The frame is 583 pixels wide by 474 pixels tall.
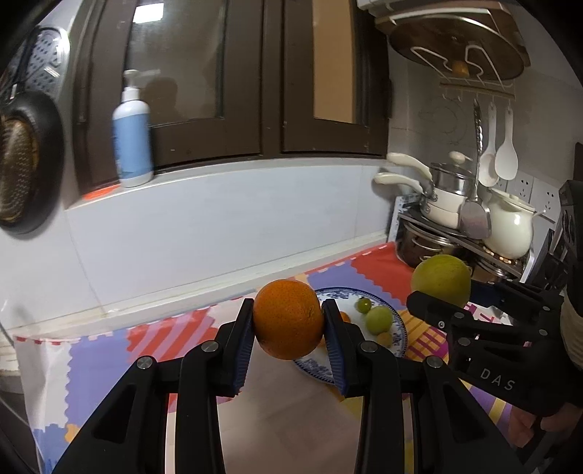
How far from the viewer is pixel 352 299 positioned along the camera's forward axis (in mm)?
420

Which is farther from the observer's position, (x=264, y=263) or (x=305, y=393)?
(x=264, y=263)

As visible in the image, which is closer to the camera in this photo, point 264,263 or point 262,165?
point 262,165

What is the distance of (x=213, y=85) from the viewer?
1.026 ft

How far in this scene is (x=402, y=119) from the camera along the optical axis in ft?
1.629

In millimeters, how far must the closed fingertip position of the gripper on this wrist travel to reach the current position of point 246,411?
211

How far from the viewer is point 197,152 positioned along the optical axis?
35.0cm

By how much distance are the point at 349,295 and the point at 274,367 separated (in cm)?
20.7

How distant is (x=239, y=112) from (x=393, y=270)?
1.631ft

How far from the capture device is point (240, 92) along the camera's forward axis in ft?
1.097

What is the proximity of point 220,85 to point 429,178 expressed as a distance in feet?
1.629

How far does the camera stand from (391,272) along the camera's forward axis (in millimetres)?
514

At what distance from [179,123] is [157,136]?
44mm

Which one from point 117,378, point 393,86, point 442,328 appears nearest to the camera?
point 442,328

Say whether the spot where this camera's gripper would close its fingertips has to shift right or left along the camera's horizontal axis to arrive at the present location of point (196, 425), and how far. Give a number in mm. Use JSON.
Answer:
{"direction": "left", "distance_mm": 24}

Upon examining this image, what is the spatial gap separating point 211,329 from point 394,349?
31.0 centimetres

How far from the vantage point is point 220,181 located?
0.329m

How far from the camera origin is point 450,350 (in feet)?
0.262

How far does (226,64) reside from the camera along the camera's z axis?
0.965 feet

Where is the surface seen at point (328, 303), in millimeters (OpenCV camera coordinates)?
(19, 27, 106)

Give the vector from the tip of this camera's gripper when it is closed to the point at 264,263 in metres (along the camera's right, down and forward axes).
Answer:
(-0.048, -0.005, 0.313)

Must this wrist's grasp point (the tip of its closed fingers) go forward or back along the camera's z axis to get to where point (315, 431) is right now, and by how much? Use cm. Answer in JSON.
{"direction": "forward", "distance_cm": 7.6}

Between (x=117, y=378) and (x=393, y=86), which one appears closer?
(x=117, y=378)

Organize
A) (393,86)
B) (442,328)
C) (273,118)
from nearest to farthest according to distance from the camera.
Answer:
(442,328) < (273,118) < (393,86)

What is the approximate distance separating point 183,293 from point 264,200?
8.79 inches

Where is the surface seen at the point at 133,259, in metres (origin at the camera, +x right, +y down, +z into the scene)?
(-0.254, 0.018, 0.303)

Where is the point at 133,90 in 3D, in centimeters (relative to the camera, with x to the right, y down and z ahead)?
(-22.8, -22.9, 20.6)
